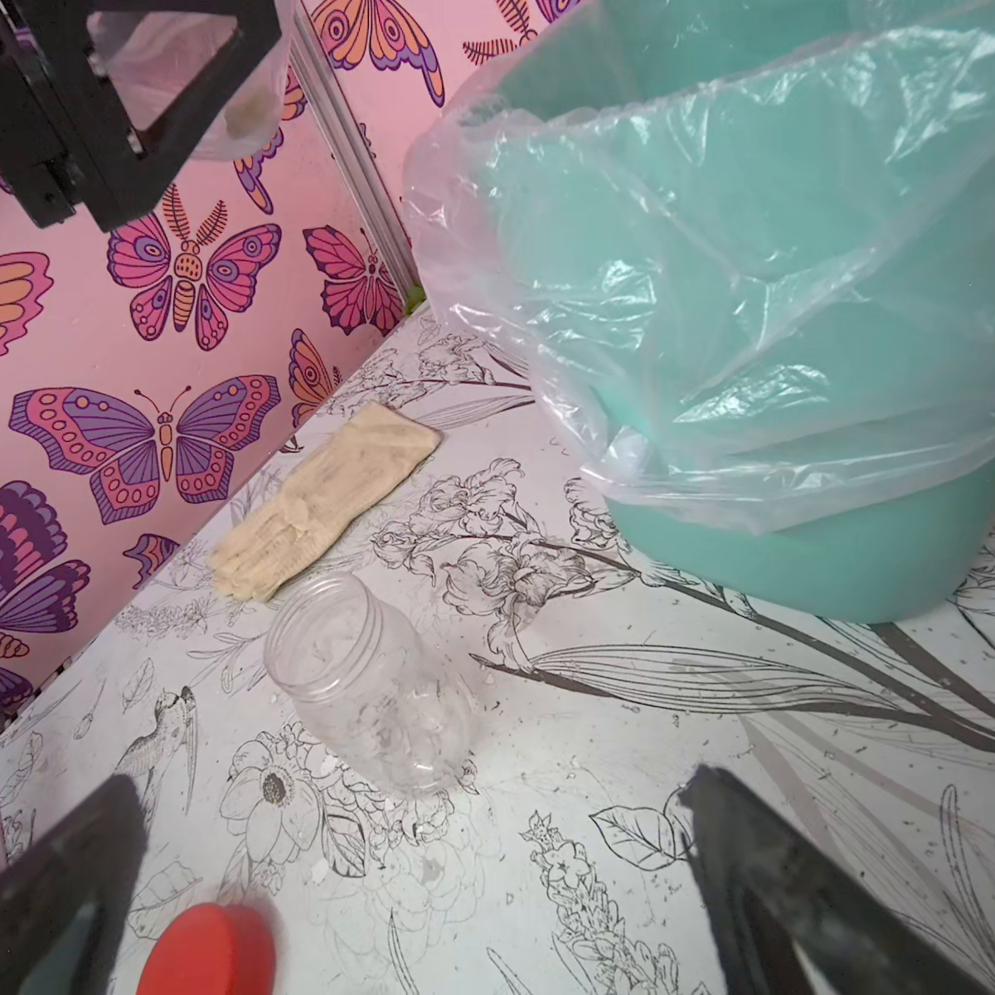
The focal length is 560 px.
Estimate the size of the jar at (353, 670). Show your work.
True size ≈ 13.6 cm
Endpoints: (284, 604), (460, 771)
Size in pixels = sqrt((460 - 284)^2 + (771 - 604)^2) = 243 px
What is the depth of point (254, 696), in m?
0.44
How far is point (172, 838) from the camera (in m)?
0.39
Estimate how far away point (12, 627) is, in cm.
62.1
